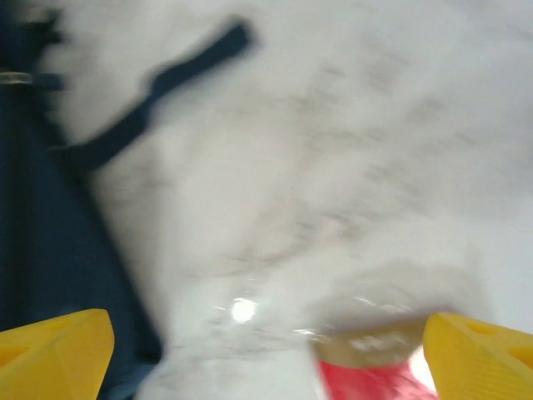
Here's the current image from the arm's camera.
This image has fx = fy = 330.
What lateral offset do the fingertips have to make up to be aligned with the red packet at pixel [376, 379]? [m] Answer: right by 0.056
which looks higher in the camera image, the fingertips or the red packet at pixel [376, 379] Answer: the fingertips
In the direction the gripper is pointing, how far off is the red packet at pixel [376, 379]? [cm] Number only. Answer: 4.7
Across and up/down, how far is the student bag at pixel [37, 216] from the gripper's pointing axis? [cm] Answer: left by 14.6, then down by 2.1
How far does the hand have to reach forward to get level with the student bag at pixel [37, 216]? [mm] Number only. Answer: 111
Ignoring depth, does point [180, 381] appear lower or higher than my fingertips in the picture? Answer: lower
